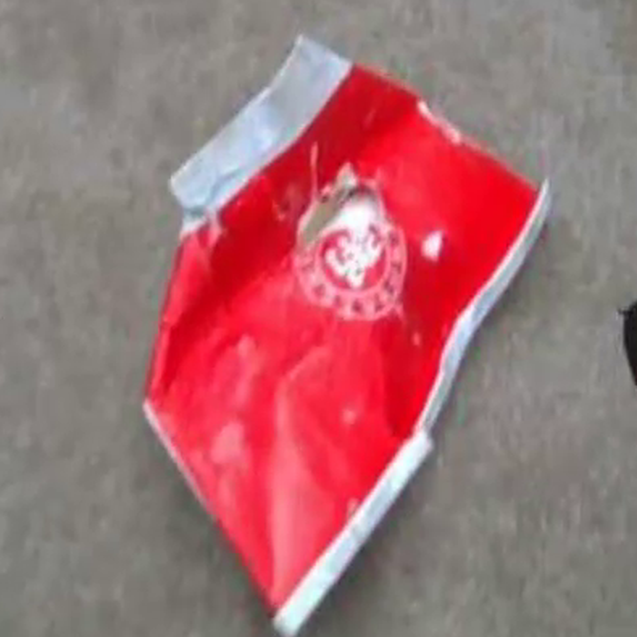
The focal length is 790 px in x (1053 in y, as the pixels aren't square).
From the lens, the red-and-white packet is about 10.4 in away.
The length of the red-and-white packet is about 5.7 in.
